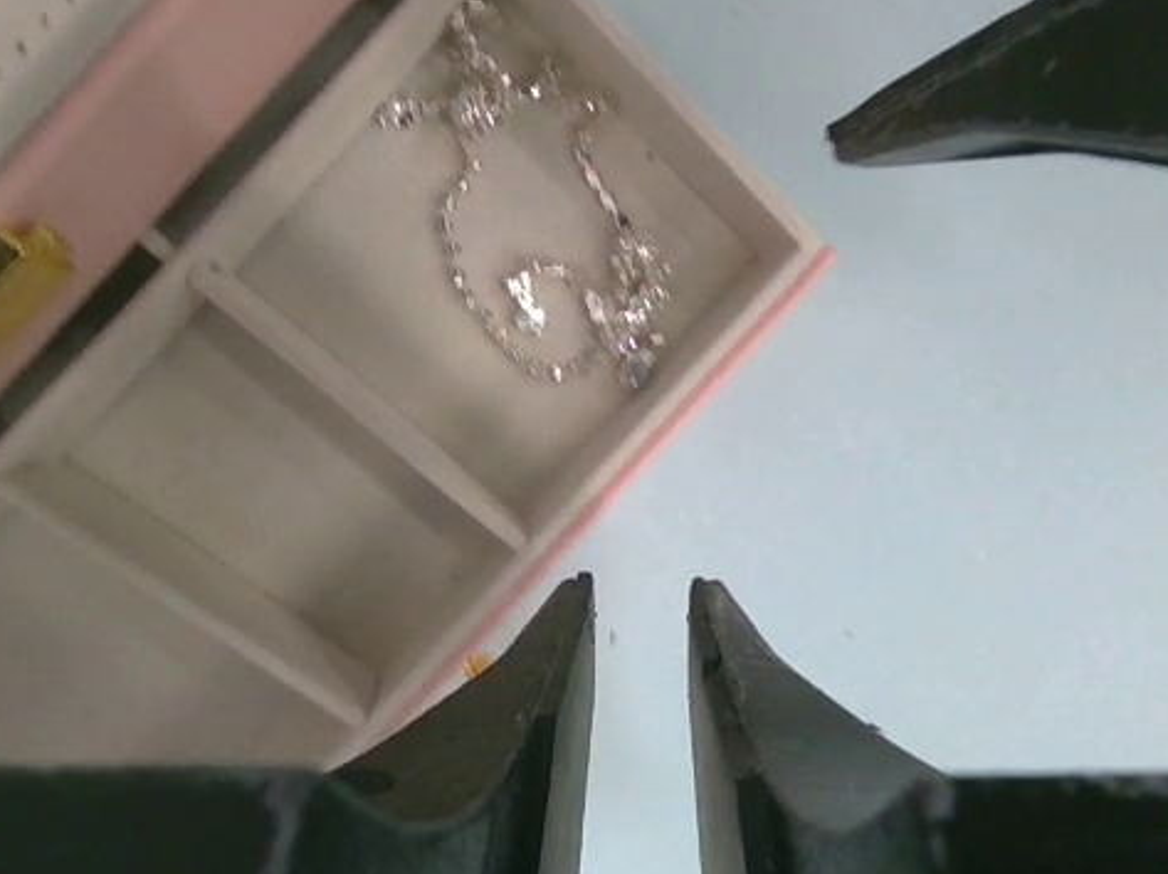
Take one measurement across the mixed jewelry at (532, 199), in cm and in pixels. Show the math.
Actual size ≈ 7.4 cm
Edge pixels: (451, 19), (606, 361)
Size in the image = √((606 − 451)² + (361 − 19)²) = 375 px
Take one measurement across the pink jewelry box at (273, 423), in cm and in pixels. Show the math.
Actual size ≈ 10.4 cm
Edge pixels: (0, 171), (491, 625)
Size in the image = √((491 − 0)² + (625 − 171)²) = 669 px
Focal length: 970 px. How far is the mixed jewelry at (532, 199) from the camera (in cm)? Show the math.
Depth = focal length × actual size / size in the image = 970 × 7.4 / 375 = 19.1 cm
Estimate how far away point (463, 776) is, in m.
0.08
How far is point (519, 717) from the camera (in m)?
0.10
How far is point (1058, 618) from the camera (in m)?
0.23
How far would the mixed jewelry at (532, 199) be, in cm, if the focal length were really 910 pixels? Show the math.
Depth = focal length × actual size / size in the image = 910 × 7.4 / 375 = 18.0 cm
